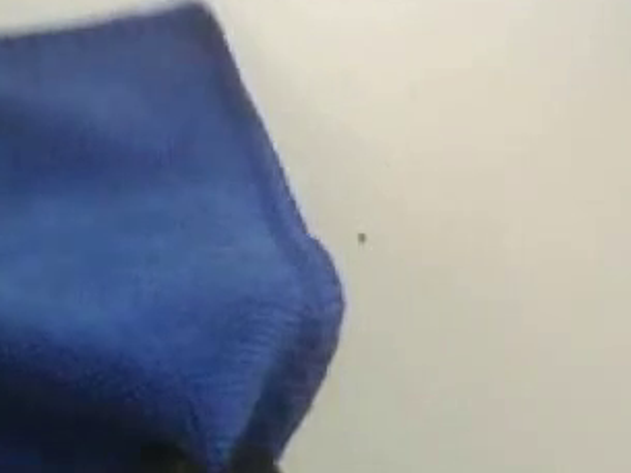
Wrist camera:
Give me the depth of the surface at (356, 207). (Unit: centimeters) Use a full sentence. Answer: Looking through the camera, the surface at (356, 207) is about 21.1 cm away.
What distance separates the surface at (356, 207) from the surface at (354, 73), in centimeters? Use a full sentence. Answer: The estimated distance from the surface at (354, 73) to the surface at (356, 207) is 2.9 cm.
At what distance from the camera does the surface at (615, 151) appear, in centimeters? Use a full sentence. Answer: Relative to the camera, the surface at (615, 151) sits at a depth of 22.1 cm.
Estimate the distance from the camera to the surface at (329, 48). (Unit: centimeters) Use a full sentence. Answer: From where the picture was taken, the surface at (329, 48) is about 21.9 cm away.
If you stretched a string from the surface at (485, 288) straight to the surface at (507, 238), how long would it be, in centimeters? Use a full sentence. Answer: A string stretched from the surface at (485, 288) to the surface at (507, 238) would measure 1.2 cm.
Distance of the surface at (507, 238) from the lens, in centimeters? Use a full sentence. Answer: Along the camera's viewing axis, the surface at (507, 238) is 21.3 cm out.
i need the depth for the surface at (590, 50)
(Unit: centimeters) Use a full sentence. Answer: Along the camera's viewing axis, the surface at (590, 50) is 22.6 cm out.
